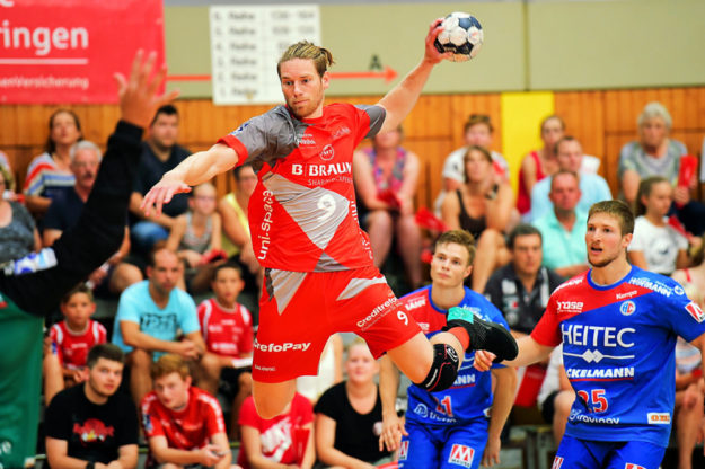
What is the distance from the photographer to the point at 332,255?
9.79 m

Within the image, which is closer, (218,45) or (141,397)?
(141,397)

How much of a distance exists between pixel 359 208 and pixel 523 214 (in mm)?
2232

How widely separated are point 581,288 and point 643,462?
130 cm

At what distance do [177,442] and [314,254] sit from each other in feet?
17.8

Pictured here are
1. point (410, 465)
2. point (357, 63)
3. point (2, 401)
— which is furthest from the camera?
point (357, 63)

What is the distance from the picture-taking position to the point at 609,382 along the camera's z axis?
10.9m

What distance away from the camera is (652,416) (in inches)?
422

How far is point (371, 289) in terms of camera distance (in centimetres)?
984

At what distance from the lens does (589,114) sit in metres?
22.9

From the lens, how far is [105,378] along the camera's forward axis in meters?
14.4

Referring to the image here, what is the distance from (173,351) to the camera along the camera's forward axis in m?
15.9

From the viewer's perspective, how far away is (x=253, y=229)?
33.2ft

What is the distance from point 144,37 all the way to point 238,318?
2749 millimetres

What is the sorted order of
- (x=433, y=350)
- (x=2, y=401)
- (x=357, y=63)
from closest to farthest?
(x=2, y=401) < (x=433, y=350) < (x=357, y=63)

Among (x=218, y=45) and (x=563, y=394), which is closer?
(x=563, y=394)

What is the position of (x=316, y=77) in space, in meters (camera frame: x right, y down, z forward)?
(-0.19, -0.83, 9.58)

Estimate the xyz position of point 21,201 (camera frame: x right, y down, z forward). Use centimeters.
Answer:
(-334, -34, 1830)

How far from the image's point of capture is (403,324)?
388 inches

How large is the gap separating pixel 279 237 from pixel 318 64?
101 centimetres

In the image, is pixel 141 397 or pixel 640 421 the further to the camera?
pixel 141 397

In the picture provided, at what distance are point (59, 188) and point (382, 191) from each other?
11.1 feet

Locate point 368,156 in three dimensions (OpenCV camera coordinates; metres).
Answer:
(0.17, -0.85, 19.62)
